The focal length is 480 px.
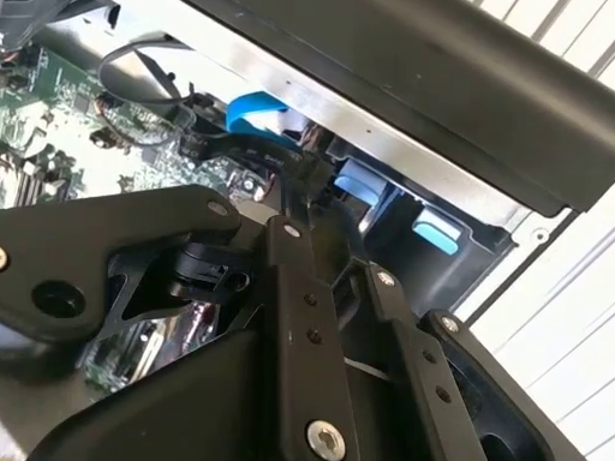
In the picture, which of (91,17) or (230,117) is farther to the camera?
(91,17)

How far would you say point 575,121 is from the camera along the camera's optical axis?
0.132 metres

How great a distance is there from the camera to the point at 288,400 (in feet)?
0.219

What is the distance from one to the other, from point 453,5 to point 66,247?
0.383 feet

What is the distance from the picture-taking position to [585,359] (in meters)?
0.363

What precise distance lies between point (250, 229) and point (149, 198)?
1.14 inches

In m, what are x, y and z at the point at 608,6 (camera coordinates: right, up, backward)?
(0.170, 0.126, -0.268)

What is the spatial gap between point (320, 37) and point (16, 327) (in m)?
0.108

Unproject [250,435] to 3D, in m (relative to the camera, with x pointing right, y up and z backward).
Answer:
(-0.008, -0.029, -0.068)

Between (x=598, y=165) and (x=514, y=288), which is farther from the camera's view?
(x=514, y=288)

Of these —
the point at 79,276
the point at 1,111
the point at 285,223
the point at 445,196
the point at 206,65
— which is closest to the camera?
the point at 79,276

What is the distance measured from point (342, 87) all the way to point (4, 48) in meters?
0.133

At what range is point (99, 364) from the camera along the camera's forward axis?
441mm

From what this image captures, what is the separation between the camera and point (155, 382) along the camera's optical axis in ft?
0.226

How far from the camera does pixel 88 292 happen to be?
71 mm

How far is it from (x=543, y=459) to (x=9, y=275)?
0.306 ft

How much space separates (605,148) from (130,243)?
12.6 centimetres

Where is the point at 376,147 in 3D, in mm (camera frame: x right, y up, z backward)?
(21, 26, -146)

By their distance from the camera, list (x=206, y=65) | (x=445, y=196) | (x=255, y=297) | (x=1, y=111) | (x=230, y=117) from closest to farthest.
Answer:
1. (x=255, y=297)
2. (x=445, y=196)
3. (x=230, y=117)
4. (x=206, y=65)
5. (x=1, y=111)

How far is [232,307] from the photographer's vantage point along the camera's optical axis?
11.5 centimetres

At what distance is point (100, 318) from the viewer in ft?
0.226

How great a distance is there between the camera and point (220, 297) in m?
0.114

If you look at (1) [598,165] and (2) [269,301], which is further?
(1) [598,165]
